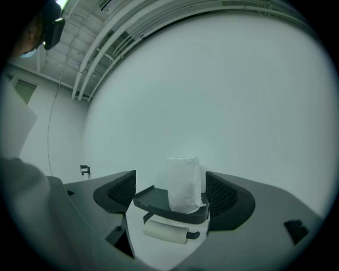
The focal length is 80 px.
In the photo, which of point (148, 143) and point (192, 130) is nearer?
point (192, 130)

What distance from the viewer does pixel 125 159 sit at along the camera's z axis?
321 millimetres

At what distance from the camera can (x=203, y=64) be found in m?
0.236

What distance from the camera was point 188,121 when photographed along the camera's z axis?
0.223m

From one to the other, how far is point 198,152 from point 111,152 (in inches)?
17.78

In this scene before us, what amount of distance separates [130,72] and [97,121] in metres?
0.610

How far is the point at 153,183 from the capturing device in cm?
23.1

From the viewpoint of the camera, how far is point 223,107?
184 mm

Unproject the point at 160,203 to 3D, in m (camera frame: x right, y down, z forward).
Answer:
(-0.019, 0.145, 0.132)

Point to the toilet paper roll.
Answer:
[185, 182]

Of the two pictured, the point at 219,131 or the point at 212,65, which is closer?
the point at 219,131

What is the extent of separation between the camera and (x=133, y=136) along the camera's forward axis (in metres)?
0.322

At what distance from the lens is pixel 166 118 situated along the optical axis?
0.855ft

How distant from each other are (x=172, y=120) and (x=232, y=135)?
17.1cm

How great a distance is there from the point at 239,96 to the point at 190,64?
0.231 m

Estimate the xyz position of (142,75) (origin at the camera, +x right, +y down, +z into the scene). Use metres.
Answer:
(-0.169, -0.357, 0.416)

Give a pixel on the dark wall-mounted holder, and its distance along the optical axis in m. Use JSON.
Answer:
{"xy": [151, 200], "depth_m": 0.148}

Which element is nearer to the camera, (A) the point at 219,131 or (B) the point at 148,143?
(A) the point at 219,131

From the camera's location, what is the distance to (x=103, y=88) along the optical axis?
1007mm
